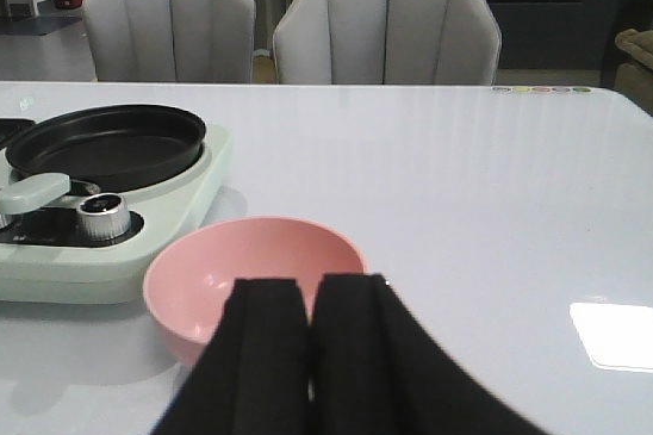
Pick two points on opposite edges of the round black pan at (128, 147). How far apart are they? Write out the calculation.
True span ≈ 16.3 cm
Edges: (7, 148), (201, 148)
Apparent span = 201 - 7 = 194 px
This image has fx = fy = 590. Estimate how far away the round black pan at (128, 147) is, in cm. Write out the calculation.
Distance = focal length · true span / apparent span = 590 · 16.3 / 194 = 49.6 cm
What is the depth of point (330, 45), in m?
1.324
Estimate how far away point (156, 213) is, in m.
0.421
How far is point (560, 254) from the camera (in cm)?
46.6
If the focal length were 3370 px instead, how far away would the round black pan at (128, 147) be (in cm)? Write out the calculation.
Distance = focal length · true span / apparent span = 3370 · 16.3 / 194 = 283.1 cm
